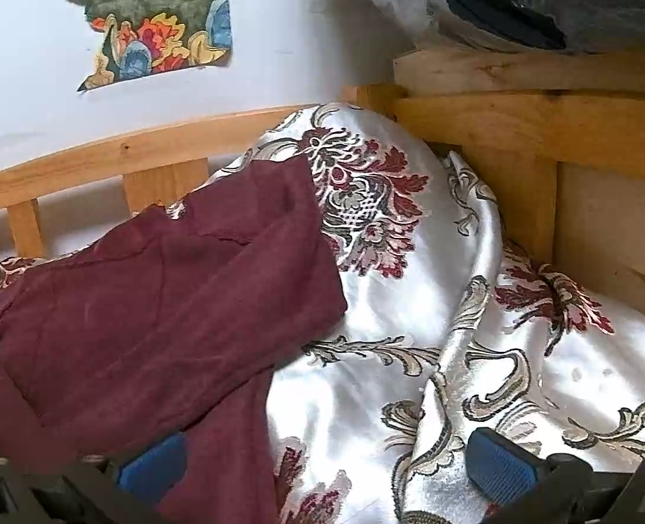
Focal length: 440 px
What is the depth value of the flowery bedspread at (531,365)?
19.5 cm.
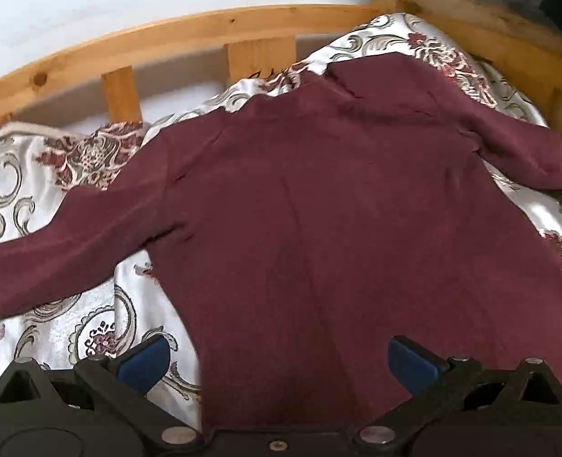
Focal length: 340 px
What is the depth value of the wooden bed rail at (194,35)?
42.4 cm.
